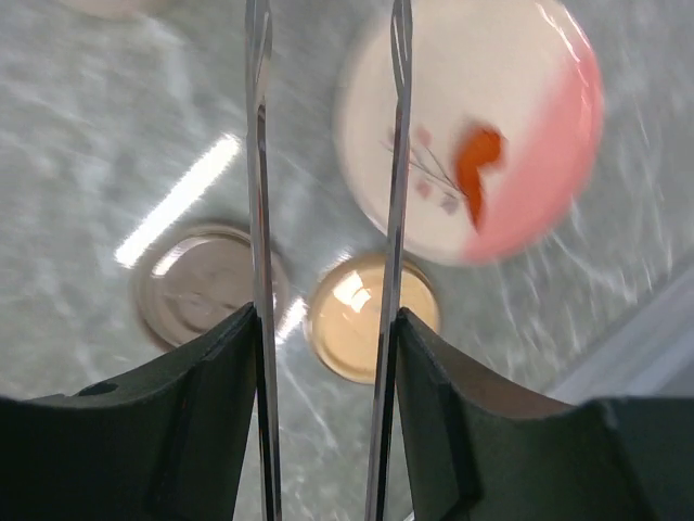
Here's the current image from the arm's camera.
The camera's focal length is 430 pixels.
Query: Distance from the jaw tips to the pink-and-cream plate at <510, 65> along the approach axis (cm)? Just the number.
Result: 23.6
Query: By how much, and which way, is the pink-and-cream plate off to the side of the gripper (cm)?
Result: right: 12.7
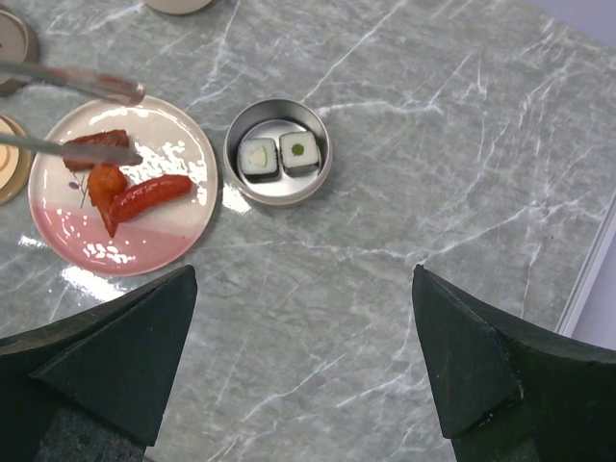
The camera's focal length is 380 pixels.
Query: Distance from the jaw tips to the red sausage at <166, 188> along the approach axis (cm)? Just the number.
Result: 21.1
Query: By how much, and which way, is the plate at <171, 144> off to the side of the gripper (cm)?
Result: left: 16.3
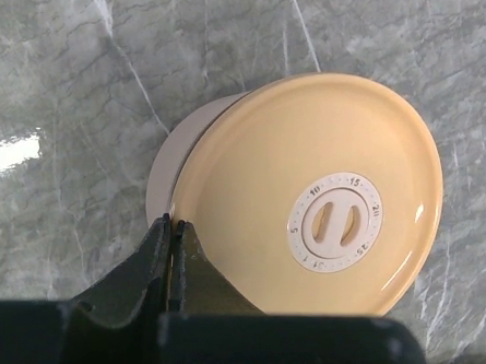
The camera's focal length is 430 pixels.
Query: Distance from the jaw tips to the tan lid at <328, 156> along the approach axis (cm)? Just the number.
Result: 2.6
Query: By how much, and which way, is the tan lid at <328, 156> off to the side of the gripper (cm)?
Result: right: 5.5
